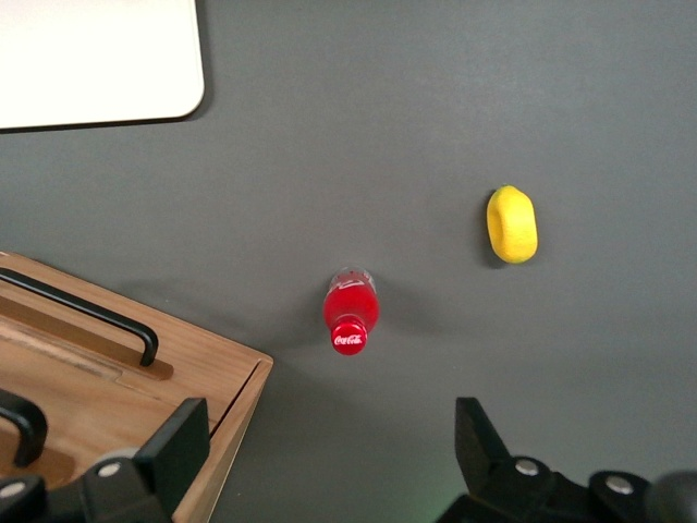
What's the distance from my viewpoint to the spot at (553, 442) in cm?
Around 53.6 cm.
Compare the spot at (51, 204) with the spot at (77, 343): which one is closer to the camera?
The spot at (77, 343).
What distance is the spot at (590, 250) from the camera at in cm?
Around 49.6 cm.
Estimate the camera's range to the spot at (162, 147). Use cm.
Around 47.1 cm.
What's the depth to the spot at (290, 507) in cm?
Around 54.6 cm.
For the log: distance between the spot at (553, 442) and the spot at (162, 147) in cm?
Around 59.9 cm.
